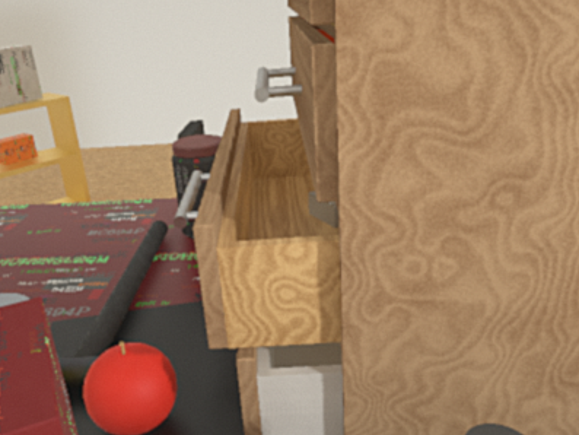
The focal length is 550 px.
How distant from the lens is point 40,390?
0.20m

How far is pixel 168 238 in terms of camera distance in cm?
78.1

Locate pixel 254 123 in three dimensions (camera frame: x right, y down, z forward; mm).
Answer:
(-41, -109, 645)

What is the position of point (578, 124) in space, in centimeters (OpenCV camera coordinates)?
(15.0, -4.8, 29.8)

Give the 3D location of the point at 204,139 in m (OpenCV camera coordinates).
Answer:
(-0.116, -0.106, 0.753)

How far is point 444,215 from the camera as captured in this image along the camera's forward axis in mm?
315

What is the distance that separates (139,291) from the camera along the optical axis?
0.64 metres

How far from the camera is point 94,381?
403 mm

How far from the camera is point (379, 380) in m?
0.36

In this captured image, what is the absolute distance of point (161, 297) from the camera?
0.63 m

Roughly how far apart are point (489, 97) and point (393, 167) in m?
0.06

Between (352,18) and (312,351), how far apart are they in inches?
12.50

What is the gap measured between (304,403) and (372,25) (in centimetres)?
24.4

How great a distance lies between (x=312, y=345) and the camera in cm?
51.2

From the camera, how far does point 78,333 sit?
0.56m
